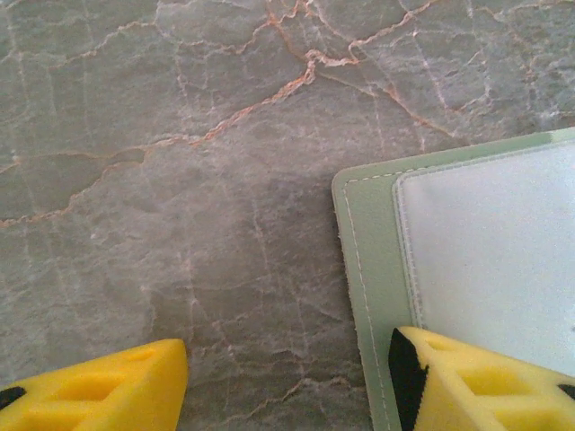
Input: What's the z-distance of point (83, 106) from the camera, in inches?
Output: Depth: 3.9 in.
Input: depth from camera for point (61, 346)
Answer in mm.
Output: It's roughly 100 mm from the lens.
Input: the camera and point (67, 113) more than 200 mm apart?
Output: No
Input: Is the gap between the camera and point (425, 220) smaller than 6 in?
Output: Yes
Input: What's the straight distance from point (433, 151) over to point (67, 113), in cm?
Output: roughly 10.4 cm
